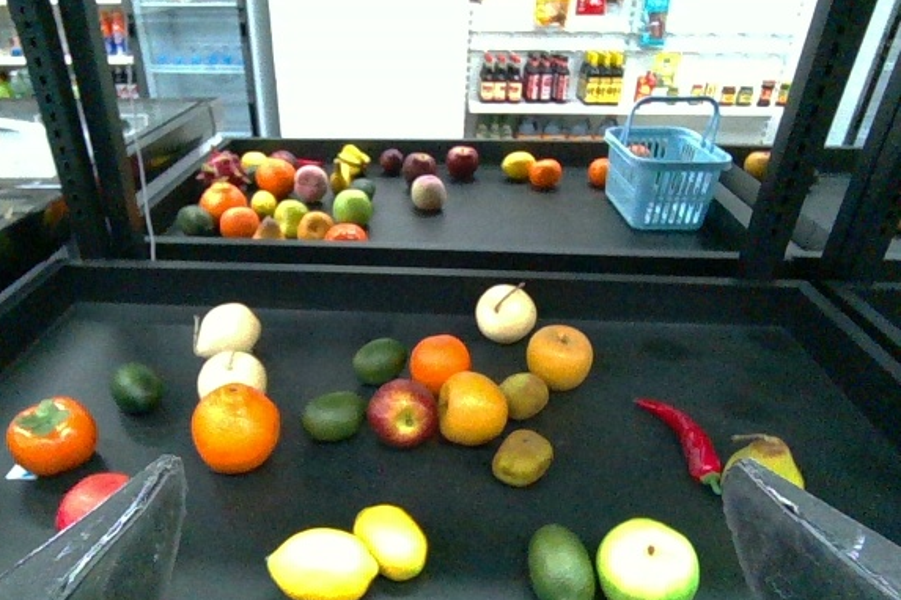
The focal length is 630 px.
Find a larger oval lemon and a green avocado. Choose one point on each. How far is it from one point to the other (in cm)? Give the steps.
Larger oval lemon: at (319, 567), depth ~ 53.7 cm
Green avocado: at (562, 570), depth ~ 54.4 cm
Offset in the image plane ~ 21.0 cm
Depth offset = 54.4 - 53.7 = 0.7 cm
Straight-line distance = sqrt(offset in the image plane**2 + depth offset**2) = sqrt(21.0**2 + 0.7**2) = 21.0 cm
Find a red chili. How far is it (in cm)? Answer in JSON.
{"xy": [683, 437], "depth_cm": 72.7}
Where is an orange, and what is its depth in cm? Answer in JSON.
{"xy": [236, 426], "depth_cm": 67.2}
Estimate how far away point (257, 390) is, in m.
0.728
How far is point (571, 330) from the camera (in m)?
0.832
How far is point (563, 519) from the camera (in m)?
0.651
